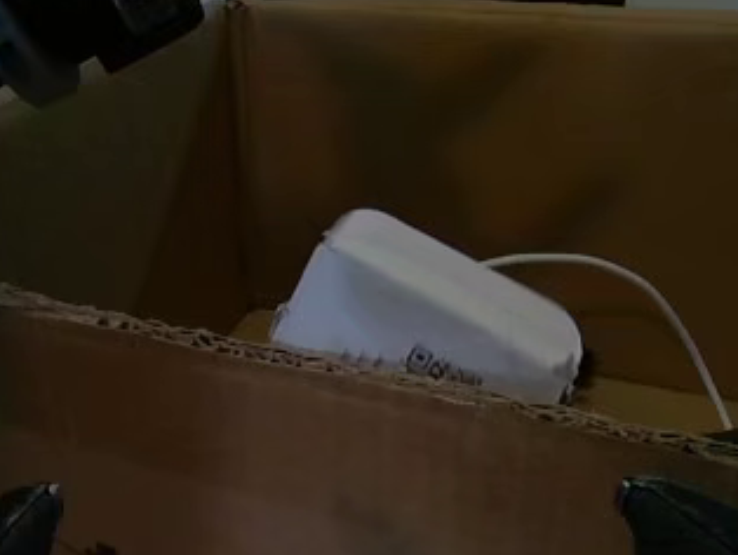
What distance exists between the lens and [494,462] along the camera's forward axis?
16.2cm

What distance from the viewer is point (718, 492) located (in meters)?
0.141

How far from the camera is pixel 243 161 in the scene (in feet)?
1.619

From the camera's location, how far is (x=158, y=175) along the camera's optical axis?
0.427 metres

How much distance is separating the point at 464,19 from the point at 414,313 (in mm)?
135

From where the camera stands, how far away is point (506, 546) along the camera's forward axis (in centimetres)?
16.8

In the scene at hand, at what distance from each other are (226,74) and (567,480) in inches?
14.00

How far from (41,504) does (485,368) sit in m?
0.292

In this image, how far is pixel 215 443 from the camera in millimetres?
199

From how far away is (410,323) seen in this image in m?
0.383

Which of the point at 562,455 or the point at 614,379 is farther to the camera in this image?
the point at 614,379

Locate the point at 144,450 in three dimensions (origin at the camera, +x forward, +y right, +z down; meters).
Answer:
(0.204, -0.049, 0.038)

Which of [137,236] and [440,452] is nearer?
[440,452]

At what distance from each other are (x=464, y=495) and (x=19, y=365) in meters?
0.093

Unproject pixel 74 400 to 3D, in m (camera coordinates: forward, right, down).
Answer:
(0.191, -0.061, 0.025)

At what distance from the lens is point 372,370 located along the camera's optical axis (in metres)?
0.163
